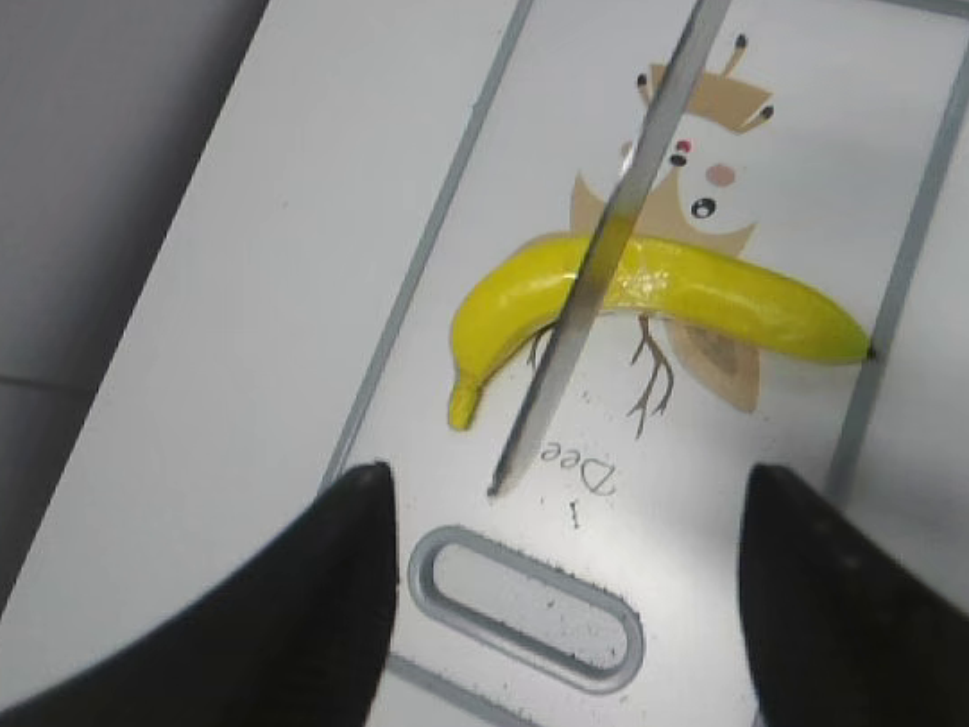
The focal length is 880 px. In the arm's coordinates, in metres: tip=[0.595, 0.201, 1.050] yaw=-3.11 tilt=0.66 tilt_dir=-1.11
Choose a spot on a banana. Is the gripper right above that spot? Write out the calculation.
Banana: pixel (762, 298)
Going straight down, the gripper lands at: (754, 517)
Error right in the picture ~ 0.011 m
Error up in the picture ~ 0.086 m
Picture right, in the arm's axes = (cos(yaw), sin(yaw)) = (cos(-3.11), sin(-3.11)) = (-1.000, -0.032)
Picture up, in the arm's axes = (-sin(yaw), cos(yaw)) = (0.032, -1.000)
Move = error right * picture right + error up * picture up = 0.011 * (-1.000, -0.032) + 0.086 * (0.032, -1.000) = (-0.008, -0.086) m
Target = tip + move = (0.595, 0.201) + (-0.008, -0.086) = (0.587, 0.115) m
Distance to move = sqrt((-0.008)**2 + (-0.086)**2) = 0.086 m
Lined up (within 0.02 m)? 0.086 >= 0.02, so no
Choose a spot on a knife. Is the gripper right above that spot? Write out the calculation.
Knife: pixel (636, 199)
Going straight down, the gripper lands at: (754, 517)
Error right in the picture ~ -0.045 m
Error up in the picture ~ 0.140 m
Picture right, in the arm's axes = (cos(yaw), sin(yaw)) = (cos(-3.11), sin(-3.11)) = (-1.000, -0.032)
Picture up, in the arm's axes = (-sin(yaw), cos(yaw)) = (0.032, -1.000)
Move = error right * picture right + error up * picture up = -0.045 * (-1.000, -0.032) + 0.140 * (0.032, -1.000) = (0.049, -0.139) m
Target = tip + move = (0.595, 0.201) + (0.049, -0.139) = (0.644, 0.062) m
Distance to move = sqrt(0.049**2 + (-0.139)**2) = 0.147 m
Lined up (within 0.02 m)? 0.147 >= 0.02, so no
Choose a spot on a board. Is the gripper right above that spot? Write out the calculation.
Board: pixel (905, 128)
Going straight down, the gripper lands at: (754, 517)
Error right in the picture ~ 0.071 m
Error up in the picture ~ 0.165 m
Picture right, in the arm's axes = (cos(yaw), sin(yaw)) = (cos(-3.11), sin(-3.11)) = (-1.000, -0.032)
Picture up, in the arm's axes = (-sin(yaw), cos(yaw)) = (0.032, -1.000)
Move = error right * picture right + error up * picture up = 0.071 * (-1.000, -0.032) + 0.165 * (0.032, -1.000) = (-0.066, -0.167) m
Target = tip + move = (0.595, 0.201) + (-0.066, -0.167) = (0.529, 0.034) m
Distance to move = sqrt((-0.066)**2 + (-0.167)**2) = 0.180 m
Lined up (within 0.02 m)? 0.180 >= 0.02, so no
